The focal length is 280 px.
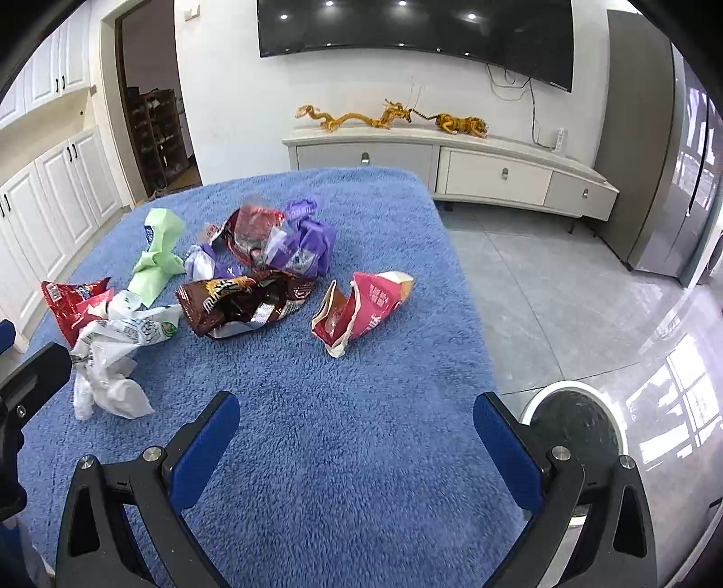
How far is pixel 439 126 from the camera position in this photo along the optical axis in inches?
40.08

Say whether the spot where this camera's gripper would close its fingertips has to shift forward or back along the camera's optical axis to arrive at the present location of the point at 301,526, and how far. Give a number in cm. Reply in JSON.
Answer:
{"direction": "back", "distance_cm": 2.2}

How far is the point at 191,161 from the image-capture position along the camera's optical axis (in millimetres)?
2522

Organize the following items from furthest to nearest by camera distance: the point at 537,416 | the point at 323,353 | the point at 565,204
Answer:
the point at 565,204
the point at 537,416
the point at 323,353

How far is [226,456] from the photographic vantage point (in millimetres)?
131

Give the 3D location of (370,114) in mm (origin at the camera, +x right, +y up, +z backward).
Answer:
(61, 955, -1070)

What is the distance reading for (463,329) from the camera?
0.188 m

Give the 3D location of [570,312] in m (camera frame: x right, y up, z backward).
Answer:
(0.806, 0.012, -0.824)

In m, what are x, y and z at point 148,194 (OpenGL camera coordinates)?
(-1.850, 1.068, -1.765)

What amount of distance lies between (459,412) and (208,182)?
65.37 inches

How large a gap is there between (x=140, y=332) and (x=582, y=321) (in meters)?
1.181

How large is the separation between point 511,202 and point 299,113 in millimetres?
1060

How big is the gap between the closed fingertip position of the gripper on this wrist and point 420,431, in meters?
0.046

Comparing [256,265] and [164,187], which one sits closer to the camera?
[256,265]

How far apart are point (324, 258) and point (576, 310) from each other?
1.067 metres

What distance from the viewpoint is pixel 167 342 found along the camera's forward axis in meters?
0.187

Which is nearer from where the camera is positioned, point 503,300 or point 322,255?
point 322,255

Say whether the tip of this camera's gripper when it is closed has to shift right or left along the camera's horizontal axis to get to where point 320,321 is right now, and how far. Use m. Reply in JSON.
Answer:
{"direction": "left", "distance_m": 0.024}

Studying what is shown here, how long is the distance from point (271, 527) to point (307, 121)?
144.1 cm

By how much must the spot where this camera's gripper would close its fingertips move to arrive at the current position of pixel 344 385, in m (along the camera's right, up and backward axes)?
(-0.009, -0.005, -0.034)

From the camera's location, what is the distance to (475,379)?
0.162 m

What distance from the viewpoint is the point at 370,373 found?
0.551ft

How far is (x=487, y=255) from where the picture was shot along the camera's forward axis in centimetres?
103.5

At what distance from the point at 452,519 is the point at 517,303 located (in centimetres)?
91.7

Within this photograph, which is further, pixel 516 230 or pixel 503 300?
pixel 516 230

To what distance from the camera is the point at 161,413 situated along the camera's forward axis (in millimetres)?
146

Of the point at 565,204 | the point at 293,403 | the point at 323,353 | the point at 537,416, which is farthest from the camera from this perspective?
the point at 565,204
